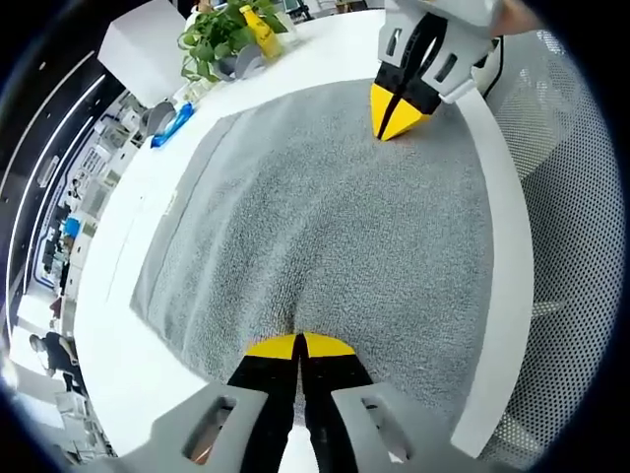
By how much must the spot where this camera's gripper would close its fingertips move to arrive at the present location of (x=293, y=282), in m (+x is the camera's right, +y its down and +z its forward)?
(-0.006, -0.023, 0.006)

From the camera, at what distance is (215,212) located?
0.194 m

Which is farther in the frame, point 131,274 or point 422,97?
point 131,274

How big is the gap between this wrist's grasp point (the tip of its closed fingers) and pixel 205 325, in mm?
83

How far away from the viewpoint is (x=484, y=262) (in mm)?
93

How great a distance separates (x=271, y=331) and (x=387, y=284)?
0.077m

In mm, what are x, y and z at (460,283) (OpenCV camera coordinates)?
(90, 26, 96)

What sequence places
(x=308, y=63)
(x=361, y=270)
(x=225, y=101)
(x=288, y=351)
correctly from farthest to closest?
(x=225, y=101) > (x=308, y=63) > (x=361, y=270) > (x=288, y=351)

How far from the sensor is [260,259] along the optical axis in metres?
0.149

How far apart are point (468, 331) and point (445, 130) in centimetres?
16.3

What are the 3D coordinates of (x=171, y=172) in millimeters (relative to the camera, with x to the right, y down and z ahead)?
(-250, -122, 311)

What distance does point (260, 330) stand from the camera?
0.125m

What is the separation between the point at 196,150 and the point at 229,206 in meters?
0.204

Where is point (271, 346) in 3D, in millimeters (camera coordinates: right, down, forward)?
(-17, 51, 90)

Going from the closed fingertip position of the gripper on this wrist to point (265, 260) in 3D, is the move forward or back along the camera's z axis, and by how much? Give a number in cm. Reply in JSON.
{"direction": "forward", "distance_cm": 2.2}

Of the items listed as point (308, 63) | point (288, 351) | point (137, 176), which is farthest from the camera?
point (137, 176)

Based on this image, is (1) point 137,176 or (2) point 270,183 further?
(1) point 137,176

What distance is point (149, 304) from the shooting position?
19.3 centimetres

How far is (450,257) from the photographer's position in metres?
0.104

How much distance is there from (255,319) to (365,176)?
12.7 cm

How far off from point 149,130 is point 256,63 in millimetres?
348

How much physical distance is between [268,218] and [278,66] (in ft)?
1.493

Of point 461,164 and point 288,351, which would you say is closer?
point 288,351

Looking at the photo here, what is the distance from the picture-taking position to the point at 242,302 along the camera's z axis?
14.0 centimetres

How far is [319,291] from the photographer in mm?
125

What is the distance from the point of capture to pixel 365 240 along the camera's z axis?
0.127 m

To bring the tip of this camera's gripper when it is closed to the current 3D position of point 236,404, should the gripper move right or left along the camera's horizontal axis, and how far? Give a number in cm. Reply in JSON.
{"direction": "left", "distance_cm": 2.0}
